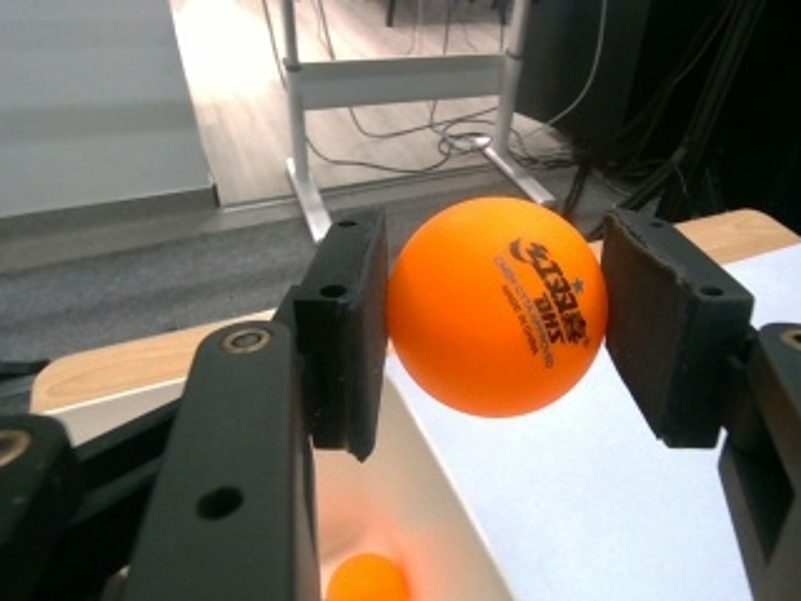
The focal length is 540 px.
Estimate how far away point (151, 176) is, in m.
1.570
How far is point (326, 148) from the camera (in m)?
2.087
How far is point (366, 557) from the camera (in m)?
0.274
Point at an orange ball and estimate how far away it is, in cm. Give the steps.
Pixel: (496, 304)
Opposite edges: (419, 384), (575, 228)
Apparent span = sqrt((575 - 419)**2 + (384 - 228)**2) = 221 px
Real span ~ 4.4 cm
Distance = focal length * real span / apparent span = 540 * 4.4 / 221 = 10.8 cm
